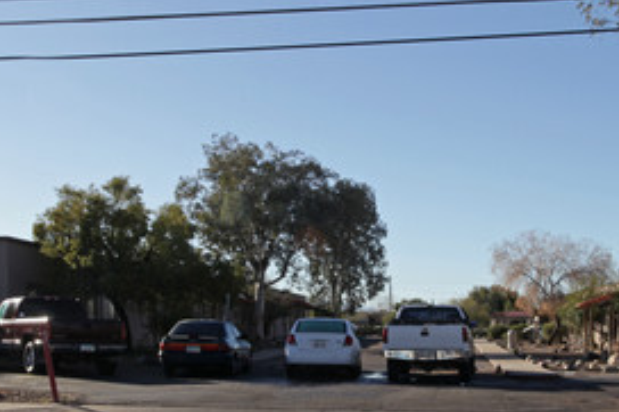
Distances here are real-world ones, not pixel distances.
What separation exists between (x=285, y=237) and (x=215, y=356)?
30786mm

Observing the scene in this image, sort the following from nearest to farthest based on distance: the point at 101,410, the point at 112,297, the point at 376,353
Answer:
the point at 101,410 < the point at 112,297 < the point at 376,353

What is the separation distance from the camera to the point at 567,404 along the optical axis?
17805 millimetres

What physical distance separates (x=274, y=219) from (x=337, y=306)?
622 inches

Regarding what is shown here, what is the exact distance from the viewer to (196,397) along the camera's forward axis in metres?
18.4

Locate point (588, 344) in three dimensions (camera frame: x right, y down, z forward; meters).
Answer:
(13.49, 6.72, 46.53)

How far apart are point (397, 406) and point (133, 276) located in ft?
58.7

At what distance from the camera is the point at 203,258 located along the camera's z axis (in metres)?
38.1

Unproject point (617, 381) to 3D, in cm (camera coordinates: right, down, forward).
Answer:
(790, 450, 2456)

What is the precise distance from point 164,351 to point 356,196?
110ft

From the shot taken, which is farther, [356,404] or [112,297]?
[112,297]

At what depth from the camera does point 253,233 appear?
179 ft

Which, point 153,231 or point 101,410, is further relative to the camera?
point 153,231

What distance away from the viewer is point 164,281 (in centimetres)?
3367

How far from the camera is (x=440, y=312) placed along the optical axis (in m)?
22.6

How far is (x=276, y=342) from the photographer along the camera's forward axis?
6489 centimetres

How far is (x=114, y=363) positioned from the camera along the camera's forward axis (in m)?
25.3

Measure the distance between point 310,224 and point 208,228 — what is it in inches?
220

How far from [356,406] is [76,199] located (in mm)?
18472

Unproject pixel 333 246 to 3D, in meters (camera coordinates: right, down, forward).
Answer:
(1.41, 2.40, 56.67)

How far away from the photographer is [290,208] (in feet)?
177

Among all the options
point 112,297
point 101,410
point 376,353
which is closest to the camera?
point 101,410
